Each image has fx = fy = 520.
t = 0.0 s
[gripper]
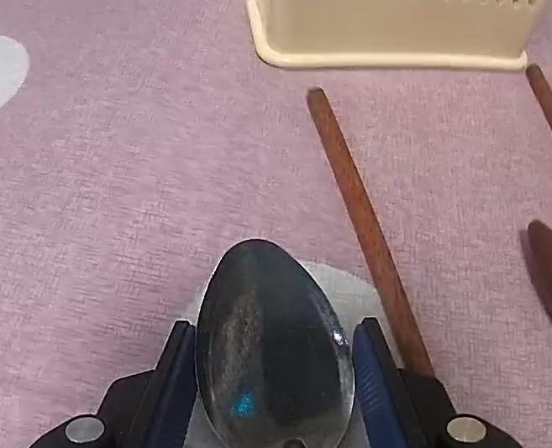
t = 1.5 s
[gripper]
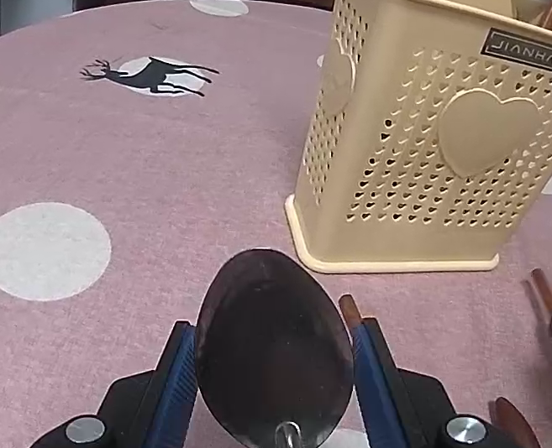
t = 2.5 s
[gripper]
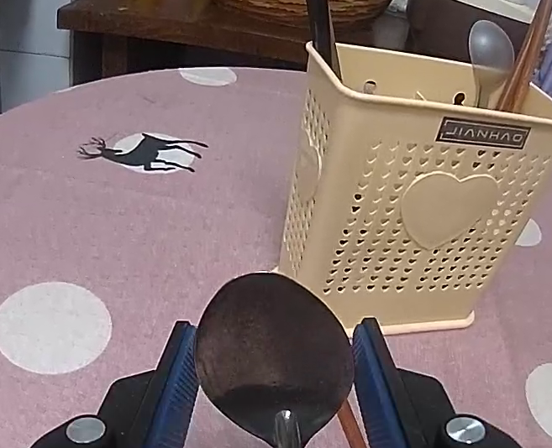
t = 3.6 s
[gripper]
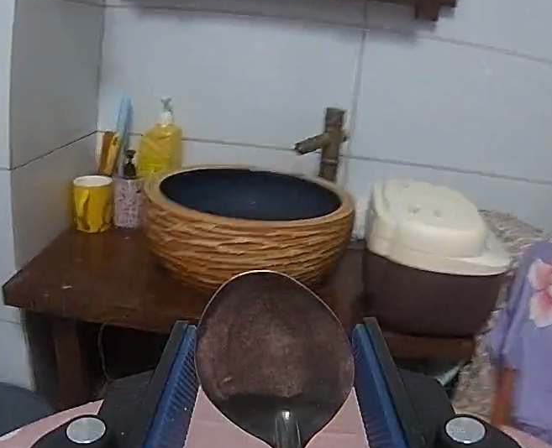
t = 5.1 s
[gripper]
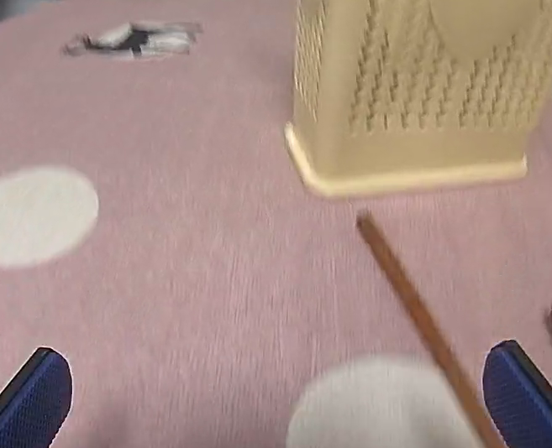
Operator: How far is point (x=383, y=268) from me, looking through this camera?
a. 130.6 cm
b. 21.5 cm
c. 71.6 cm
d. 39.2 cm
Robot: b
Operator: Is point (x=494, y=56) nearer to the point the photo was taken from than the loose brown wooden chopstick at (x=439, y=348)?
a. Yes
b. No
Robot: b
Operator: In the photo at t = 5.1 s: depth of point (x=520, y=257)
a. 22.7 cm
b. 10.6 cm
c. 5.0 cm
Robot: a
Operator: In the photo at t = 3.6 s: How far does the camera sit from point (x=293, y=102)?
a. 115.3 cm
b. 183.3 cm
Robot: a
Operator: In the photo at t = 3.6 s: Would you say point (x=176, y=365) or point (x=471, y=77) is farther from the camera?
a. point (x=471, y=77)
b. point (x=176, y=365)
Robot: a
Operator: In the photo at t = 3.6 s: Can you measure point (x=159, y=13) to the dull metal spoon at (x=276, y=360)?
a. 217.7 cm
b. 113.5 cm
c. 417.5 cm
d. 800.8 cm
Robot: b
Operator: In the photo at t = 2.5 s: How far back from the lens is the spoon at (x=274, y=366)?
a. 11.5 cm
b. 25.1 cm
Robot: a
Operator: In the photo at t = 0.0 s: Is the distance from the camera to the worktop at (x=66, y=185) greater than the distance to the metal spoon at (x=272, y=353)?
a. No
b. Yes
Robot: b
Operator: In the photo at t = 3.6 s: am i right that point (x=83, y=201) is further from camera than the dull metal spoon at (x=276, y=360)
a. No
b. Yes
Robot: b
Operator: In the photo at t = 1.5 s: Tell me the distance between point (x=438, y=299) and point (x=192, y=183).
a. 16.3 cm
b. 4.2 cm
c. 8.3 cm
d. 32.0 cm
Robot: a
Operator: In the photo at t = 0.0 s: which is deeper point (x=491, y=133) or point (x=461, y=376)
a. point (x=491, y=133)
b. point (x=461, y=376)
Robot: a
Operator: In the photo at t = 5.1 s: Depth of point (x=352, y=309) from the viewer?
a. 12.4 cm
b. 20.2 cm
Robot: b
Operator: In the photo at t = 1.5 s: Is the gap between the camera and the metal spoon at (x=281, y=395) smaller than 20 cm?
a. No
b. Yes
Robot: b
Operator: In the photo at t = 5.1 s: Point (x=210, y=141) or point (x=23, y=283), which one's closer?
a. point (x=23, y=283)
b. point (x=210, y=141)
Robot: a
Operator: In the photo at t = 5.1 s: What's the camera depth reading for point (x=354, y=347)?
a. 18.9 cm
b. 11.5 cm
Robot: a
